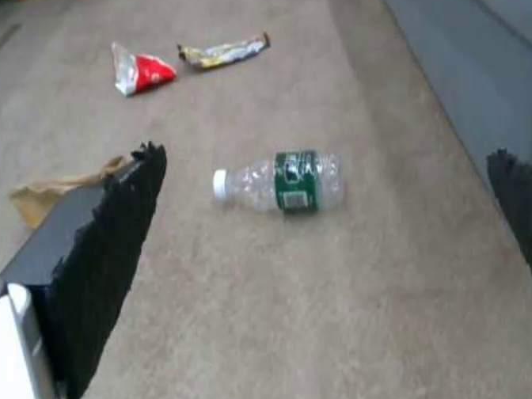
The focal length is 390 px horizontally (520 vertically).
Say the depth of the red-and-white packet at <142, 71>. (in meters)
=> Around 0.797 m
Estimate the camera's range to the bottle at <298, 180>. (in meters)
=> Around 0.498 m
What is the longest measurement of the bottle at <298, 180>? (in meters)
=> Around 0.175 m
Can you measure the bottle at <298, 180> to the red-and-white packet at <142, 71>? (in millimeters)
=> Around 464 mm
